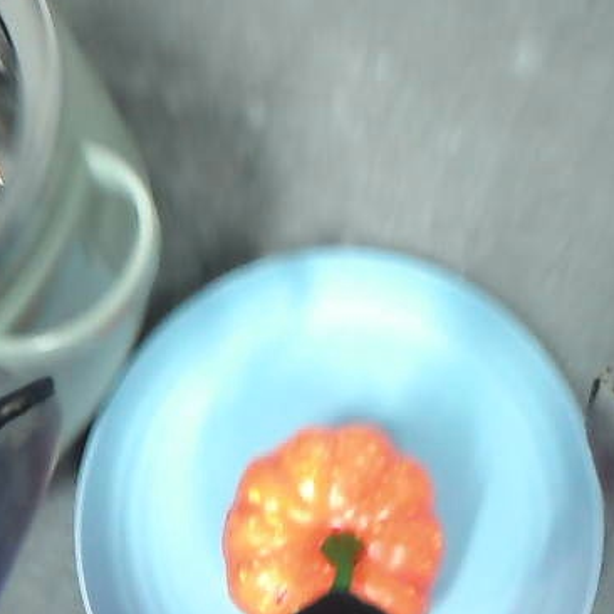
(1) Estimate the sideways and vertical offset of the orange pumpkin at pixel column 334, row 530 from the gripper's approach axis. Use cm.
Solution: Shift 0.3 centimetres right and 10.4 centimetres down.
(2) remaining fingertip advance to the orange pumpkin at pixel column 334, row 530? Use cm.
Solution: 8.5 centimetres forward.
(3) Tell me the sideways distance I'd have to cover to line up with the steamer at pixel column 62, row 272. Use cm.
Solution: Maybe 8.3 centimetres left.
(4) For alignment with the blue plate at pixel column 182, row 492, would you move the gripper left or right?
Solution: Looks like left.
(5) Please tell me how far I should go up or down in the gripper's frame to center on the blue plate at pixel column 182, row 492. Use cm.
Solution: The gripper should go 13.3 centimetres down.
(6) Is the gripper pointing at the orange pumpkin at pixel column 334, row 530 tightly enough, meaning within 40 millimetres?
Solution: Nope.
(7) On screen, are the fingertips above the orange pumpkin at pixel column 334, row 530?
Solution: Yep.
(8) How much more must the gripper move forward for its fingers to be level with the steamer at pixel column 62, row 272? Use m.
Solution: Estimated 0.105 metres.
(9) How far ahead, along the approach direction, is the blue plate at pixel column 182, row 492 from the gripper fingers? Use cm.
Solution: 14.1 centimetres forward.
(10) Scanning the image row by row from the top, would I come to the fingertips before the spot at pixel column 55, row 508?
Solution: Yep.
